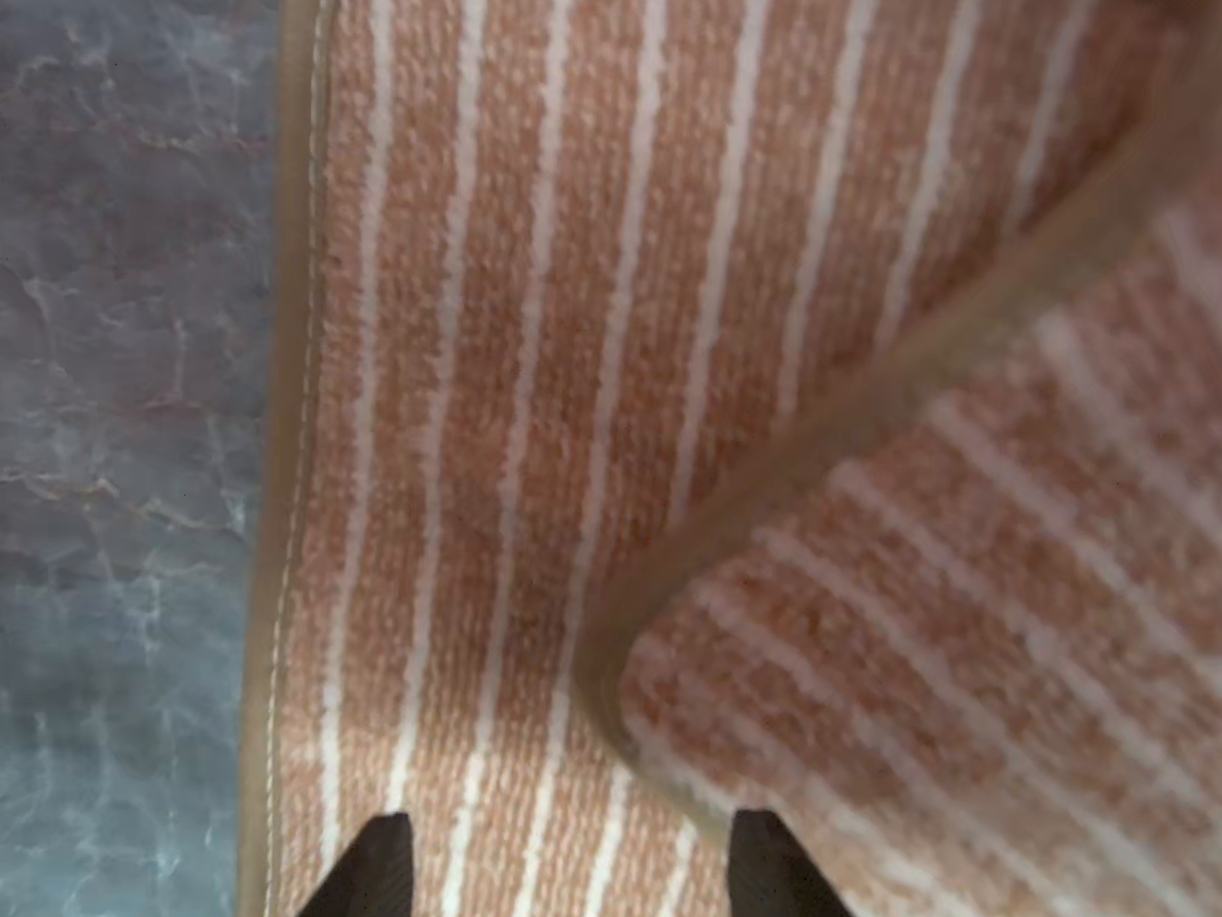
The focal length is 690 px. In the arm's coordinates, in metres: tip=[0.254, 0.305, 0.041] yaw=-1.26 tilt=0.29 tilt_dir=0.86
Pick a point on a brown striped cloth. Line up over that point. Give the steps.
Brown striped cloth: pixel (687, 136)
Where the gripper would land: (592, 731)
Offset right in the picture ~ 0.013 m
Offset up in the picture ~ 0.092 m
Picture right, in the arm's axes = (cos(yaw), sin(yaw)) = (cos(-1.26), sin(-1.26)) = (0.306, -0.952)
Picture up, in the arm's axes = (-sin(yaw), cos(yaw)) = (0.952, 0.306)
Move = offset right * picture right + offset up * picture up = 0.013 * (0.306, -0.952) + 0.092 * (0.952, 0.306) = (0.092, 0.016) m
New position = tip + move = (0.254, 0.305) + (0.092, 0.016) = (0.346, 0.321) m
Distance to move = sqrt(0.092**2 + 0.016**2) = 0.093 m
Already lined up (within 0.02 m)? 0.093 >= 0.02, so no
